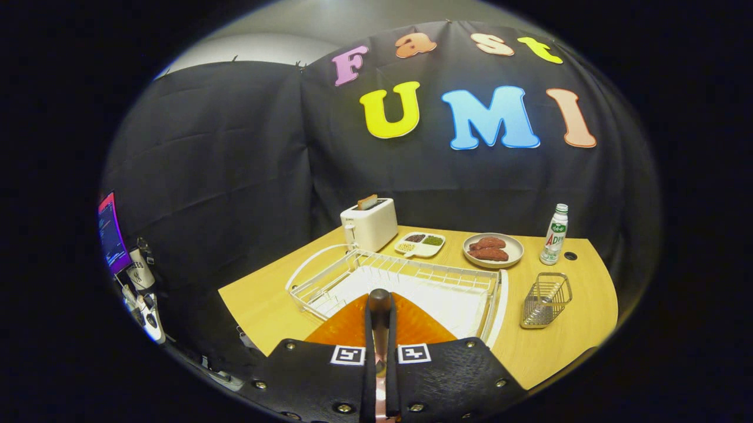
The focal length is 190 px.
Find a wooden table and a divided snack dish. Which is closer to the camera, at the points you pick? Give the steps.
Wooden table: at (259, 293), depth ≈ 44.7 cm
Divided snack dish: at (419, 244), depth ≈ 66.9 cm
Comparison: 44.7 < 66.9
Closer to the camera: wooden table
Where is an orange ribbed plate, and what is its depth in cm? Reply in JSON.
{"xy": [345, 329], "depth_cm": 9.0}
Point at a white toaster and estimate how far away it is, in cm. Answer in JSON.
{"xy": [369, 227], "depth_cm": 62.7}
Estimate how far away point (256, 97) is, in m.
0.740
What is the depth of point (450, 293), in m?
0.394
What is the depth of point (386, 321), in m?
0.109
